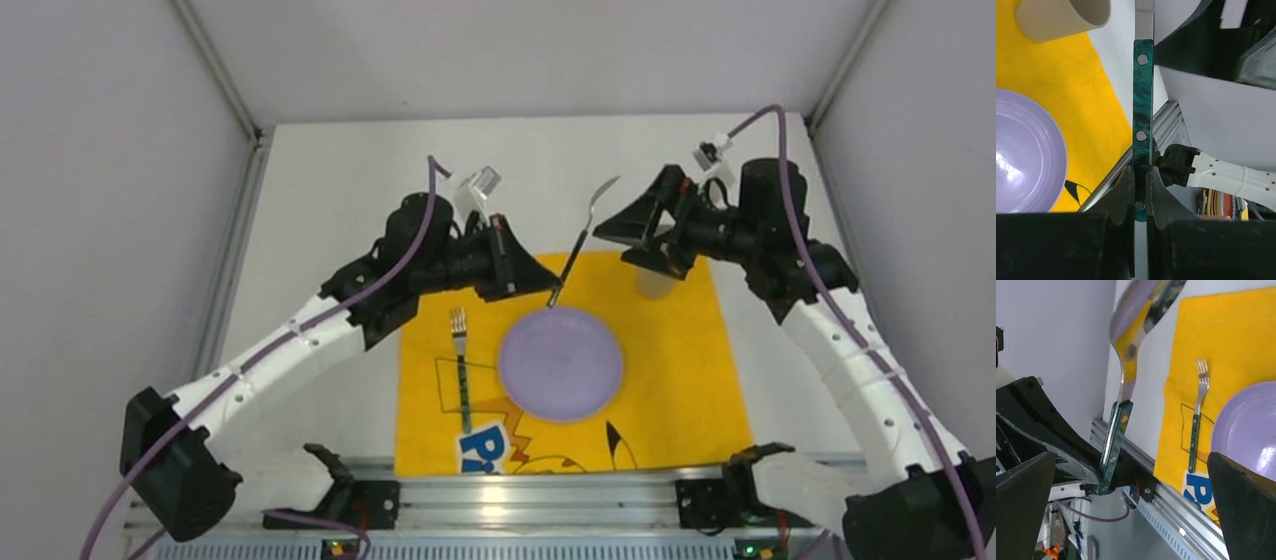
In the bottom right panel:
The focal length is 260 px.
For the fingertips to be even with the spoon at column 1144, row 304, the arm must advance 37 mm.
